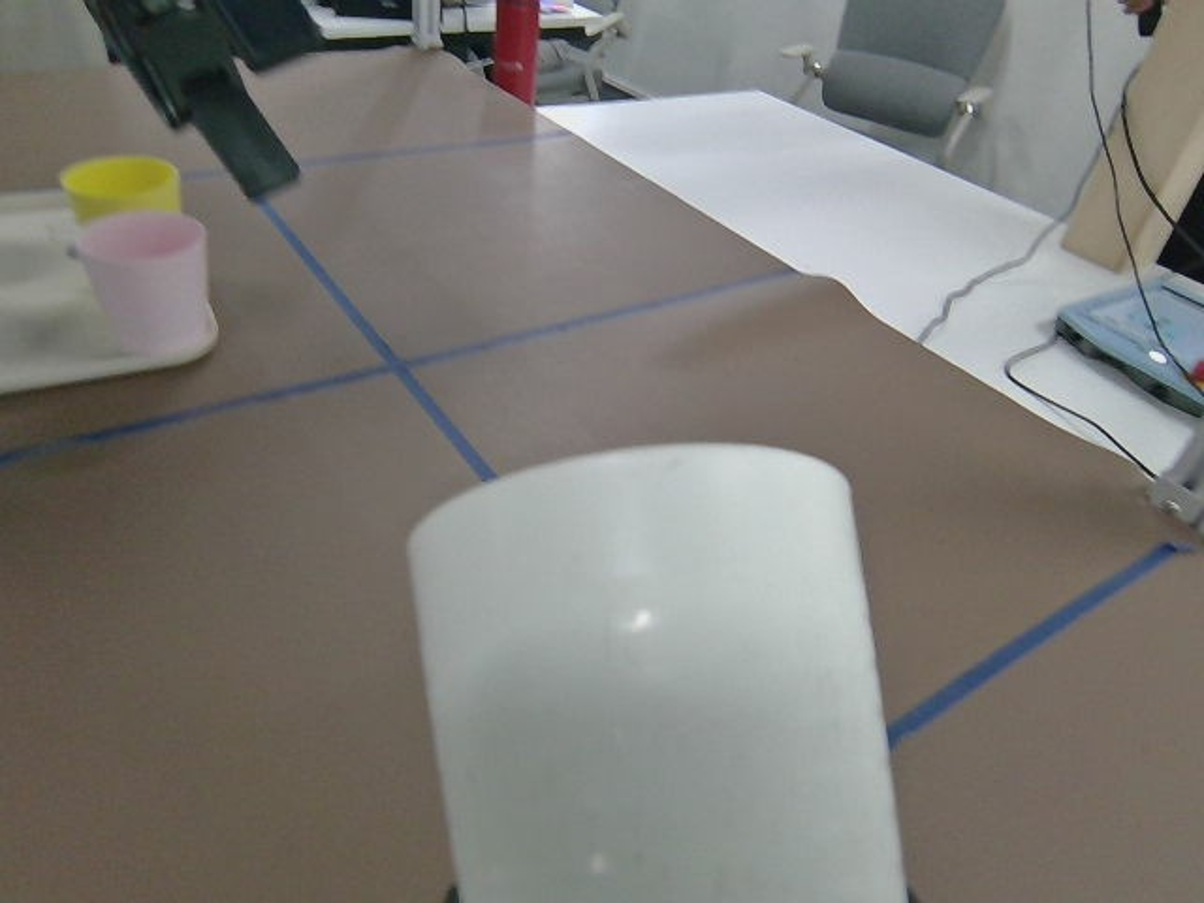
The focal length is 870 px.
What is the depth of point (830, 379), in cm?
67.3
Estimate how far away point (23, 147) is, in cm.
86.7
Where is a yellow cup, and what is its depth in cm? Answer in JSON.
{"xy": [102, 187], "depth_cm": 64.5}
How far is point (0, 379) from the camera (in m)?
0.554
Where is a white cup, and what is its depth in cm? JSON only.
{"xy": [646, 616], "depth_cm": 11.3}
